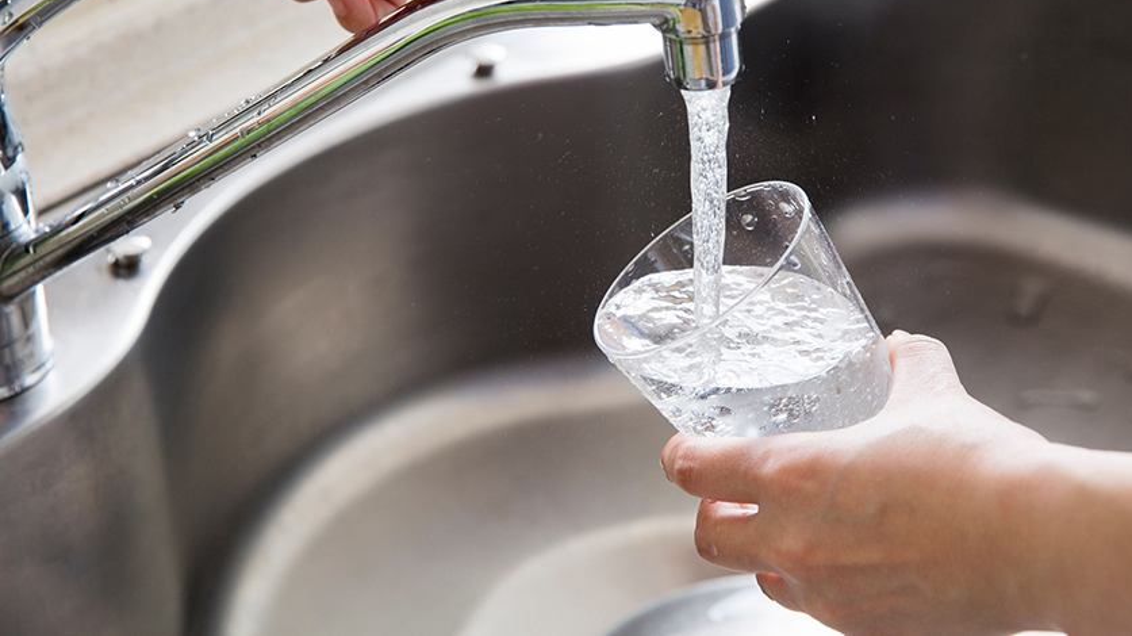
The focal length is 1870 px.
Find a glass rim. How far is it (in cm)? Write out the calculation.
Location: (737, 302)
Opposite edges: (599, 348), (810, 202)
Apparent size = sqrt((810 - 599)^2 + (348 - 202)^2) = 257 px
True size ≈ 7.8 cm
Distance from the camera = focal length * true size / apparent size = 1870 * 7.8 / 257 = 56.8 cm
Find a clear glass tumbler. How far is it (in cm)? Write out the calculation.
Location: (755, 330)
Opposite edges: (603, 301), (887, 349)
Apparent size = sqrt((887 - 603)^2 + (349 - 301)^2) = 288 px
True size ≈ 8.9 cm
Distance from the camera = focal length * true size / apparent size = 1870 * 8.9 / 288 = 57.8 cm
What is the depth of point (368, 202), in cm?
80.4
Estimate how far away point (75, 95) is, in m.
0.796
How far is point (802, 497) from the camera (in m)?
0.590
